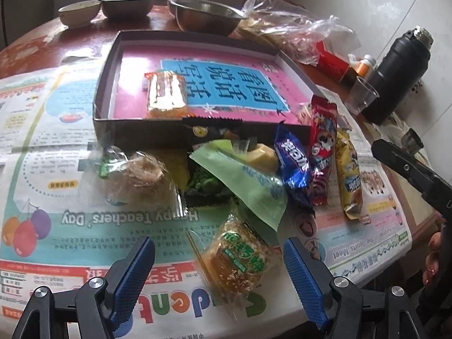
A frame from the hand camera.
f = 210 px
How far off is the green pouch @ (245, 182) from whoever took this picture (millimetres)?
148
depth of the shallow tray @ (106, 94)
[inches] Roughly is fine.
7
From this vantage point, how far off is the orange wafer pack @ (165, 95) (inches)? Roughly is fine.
7
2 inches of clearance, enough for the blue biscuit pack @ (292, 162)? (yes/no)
yes
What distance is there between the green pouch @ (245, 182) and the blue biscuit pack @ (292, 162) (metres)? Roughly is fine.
0.05
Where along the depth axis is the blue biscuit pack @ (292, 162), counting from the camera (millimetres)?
165
